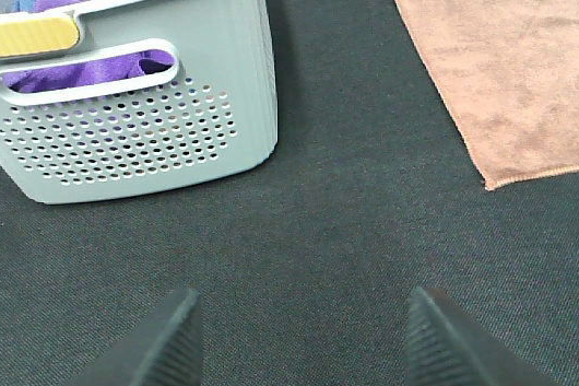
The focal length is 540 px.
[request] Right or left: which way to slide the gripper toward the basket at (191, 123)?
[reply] left
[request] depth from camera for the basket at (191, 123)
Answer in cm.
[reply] 40.8 centimeters
